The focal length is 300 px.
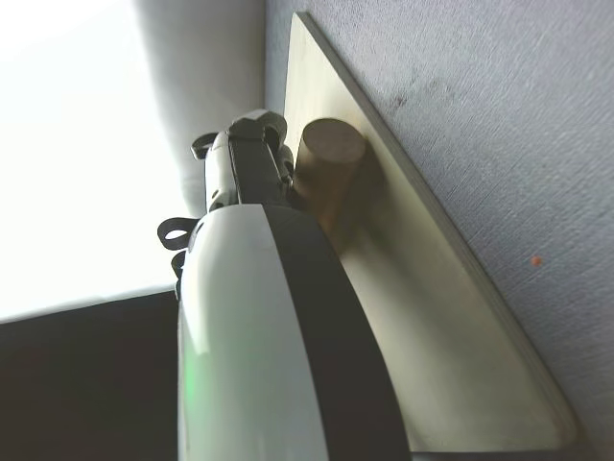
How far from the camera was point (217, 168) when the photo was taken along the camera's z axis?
105mm

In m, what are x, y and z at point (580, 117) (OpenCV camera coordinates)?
(0.055, -0.029, 0.061)

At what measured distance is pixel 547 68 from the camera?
0.064 m

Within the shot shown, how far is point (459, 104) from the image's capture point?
8.9 cm

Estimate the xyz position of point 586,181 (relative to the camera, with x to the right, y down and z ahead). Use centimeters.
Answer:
(5.7, -1.6, 6.2)

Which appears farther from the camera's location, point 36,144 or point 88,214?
point 88,214

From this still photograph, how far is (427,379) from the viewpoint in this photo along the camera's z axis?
4.93 inches

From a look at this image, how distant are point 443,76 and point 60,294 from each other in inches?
23.11

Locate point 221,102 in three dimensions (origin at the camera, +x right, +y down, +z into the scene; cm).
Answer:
(-9.7, -15.3, 29.8)

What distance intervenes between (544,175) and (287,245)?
0.063 metres

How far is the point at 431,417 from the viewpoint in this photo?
0.127 meters

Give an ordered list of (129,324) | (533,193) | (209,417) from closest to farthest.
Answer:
(209,417) → (533,193) → (129,324)

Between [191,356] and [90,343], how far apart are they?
589 mm

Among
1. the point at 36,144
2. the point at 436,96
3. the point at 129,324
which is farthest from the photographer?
the point at 129,324

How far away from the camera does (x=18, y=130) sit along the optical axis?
10.47 inches

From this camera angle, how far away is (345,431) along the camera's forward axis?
5.0 cm

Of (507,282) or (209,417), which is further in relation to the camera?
(507,282)

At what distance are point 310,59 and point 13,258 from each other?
18.17 inches

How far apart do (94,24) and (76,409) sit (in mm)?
576

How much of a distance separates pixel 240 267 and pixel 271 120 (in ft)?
0.309

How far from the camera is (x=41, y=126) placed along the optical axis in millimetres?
269

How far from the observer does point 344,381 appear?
0.180 feet

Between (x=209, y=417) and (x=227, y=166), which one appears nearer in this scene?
(x=209, y=417)
